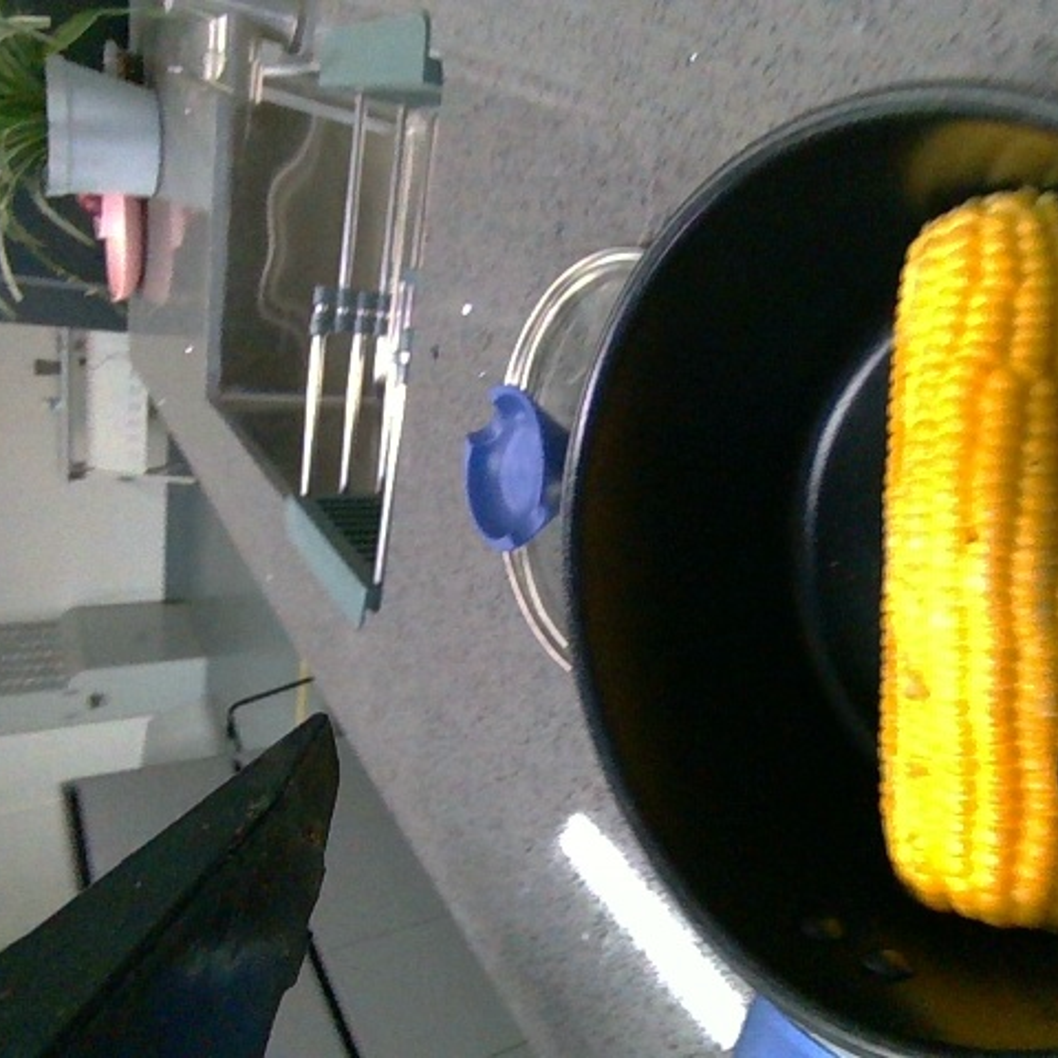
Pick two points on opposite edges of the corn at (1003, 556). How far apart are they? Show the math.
Real size ≈ 14.4 cm
Edge pixels: (997, 923), (1009, 191)
Apparent size = √((1009 - 997)² + (923 - 191)²) = 732 px
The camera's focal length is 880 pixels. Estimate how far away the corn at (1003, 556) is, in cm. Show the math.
Depth = focal length × real size / apparent size = 880 × 14.4 / 732 = 17.3 cm
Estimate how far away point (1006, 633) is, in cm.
17.1
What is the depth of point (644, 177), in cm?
33.0
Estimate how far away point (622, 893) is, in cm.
35.8
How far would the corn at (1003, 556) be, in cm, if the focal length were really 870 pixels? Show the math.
Depth = focal length × real size / apparent size = 870 × 14.4 / 732 = 17.1 cm
